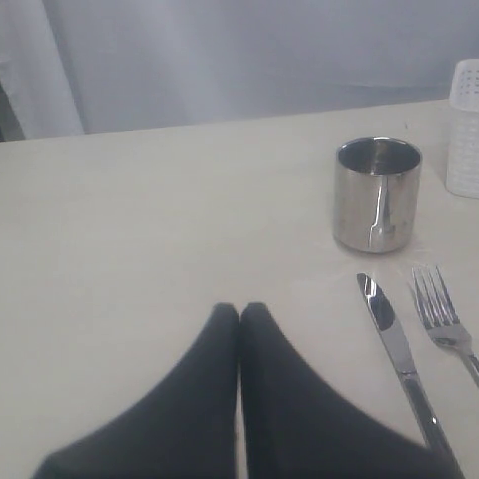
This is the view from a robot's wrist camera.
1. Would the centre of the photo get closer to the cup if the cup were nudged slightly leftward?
yes
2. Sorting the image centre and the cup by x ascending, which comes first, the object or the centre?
the centre
